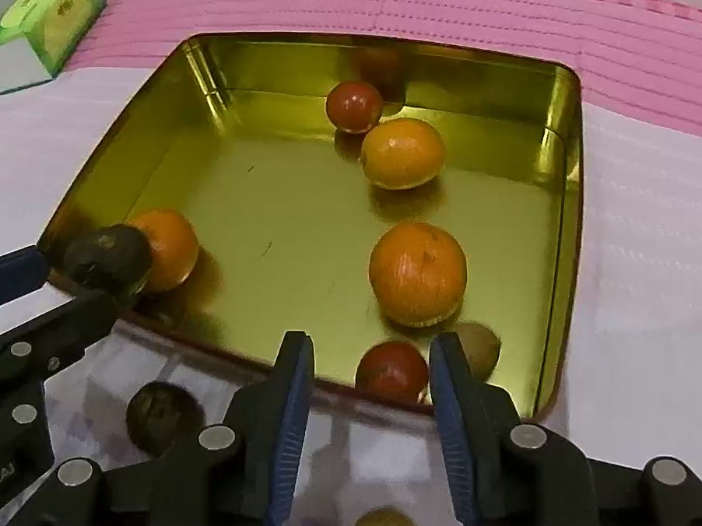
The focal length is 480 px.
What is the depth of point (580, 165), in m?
0.18
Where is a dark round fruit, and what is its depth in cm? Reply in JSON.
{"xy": [163, 415], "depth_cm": 17.3}
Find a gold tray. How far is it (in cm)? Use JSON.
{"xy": [576, 194], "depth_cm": 18.0}
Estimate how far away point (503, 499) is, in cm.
6.7
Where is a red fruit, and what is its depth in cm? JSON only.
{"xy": [393, 369], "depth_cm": 17.0}
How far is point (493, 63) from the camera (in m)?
0.23
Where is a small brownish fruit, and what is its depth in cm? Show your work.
Position in the image: (479, 345)
Endpoints: (470, 321), (493, 371)
Size in the image = sqrt((493 - 470)^2 + (371 - 321)^2) = 55 px
Physical size: about 2.1 cm
Depth = focal length * physical size / size in the image = 480 * 2.1 / 55 = 18.3 cm
